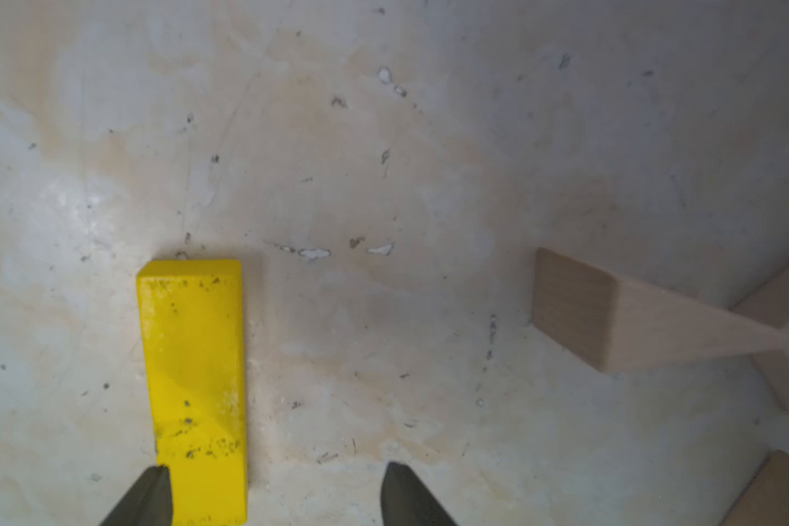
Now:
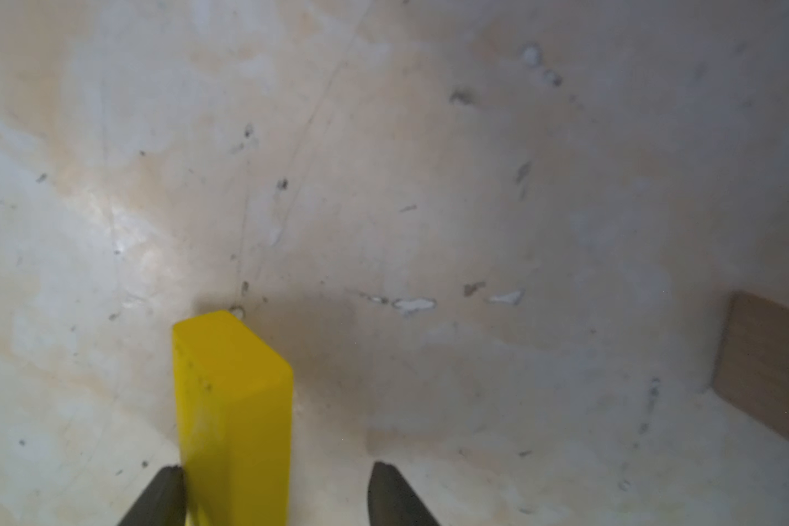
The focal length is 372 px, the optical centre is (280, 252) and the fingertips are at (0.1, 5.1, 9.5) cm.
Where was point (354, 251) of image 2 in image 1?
[268, 211]
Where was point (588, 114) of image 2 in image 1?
[426, 117]
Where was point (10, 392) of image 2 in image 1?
out of view
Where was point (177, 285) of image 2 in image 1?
[135, 234]
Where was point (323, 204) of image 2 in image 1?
[245, 175]
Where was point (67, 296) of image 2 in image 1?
[47, 241]
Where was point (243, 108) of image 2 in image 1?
[186, 101]
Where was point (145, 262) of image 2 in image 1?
[111, 215]
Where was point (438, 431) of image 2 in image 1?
[337, 356]
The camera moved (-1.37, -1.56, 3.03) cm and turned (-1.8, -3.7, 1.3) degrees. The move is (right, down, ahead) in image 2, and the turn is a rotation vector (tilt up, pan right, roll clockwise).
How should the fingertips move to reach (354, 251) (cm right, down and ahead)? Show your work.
Match in image 1: (268, 211)
Lens distortion: small
Corrected for the turn = (268, 211) rotated by (1.8, 3.7, -1.3) degrees = (291, 199)
Parallax in x = 291 - 354 = -63 px
Pixels from centre = 291 - 280 = 11 px
Depth = (focal length * move right - pixels from centre * move ahead) / parallax = (372 * (-1.37) - 11 * 3.03) / (-63) = (-509.64 - 33.33) / (-63) = -542.97 / (-63) = 8.6 cm
Right of the camera = (x - centre x) * depth / focal length = (354 - 280) * 8.6 / 372 = 1.7 cm
Down from the camera = (y - centre y) * depth / focal length = (251 - 252) * 8.6 / 372 = 0.0 cm
From the fingertips = (right, down, depth) - fingertips = (1.7, 0.0, 8.6) - (0.1, 5.1, 9.5) = (1.6, -5.1, -0.9) cm
If I closed now, would that point be between the fingertips? no
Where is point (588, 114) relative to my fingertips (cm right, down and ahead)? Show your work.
Match in image 1: (426, 117)
Lens distortion: small
Corrected for the turn = (426, 117) rotated by (1.8, 3.7, -1.3) degrees = (453, 96)
Parallax in x = 453 - 588 = -135 px
Pixels from centre = 453 - 280 = 173 px
Depth = (focal length * move right - pixels from centre * move ahead) / parallax = (372 * (-1.37) - 173 * 3.03) / (-135) = (-509.64 - 524.19) / (-135) = -1033.83 / (-135) = 7.7 cm
Right of the camera ~ 6.4 cm
Down from the camera ~ -2.6 cm
From the fingertips = (right, down, depth) - fingertips = (6.4, -2.6, 7.7) - (0.1, 5.1, 9.5) = (6.3, -7.7, -1.8) cm
If I closed now, would that point be between the fingertips? no
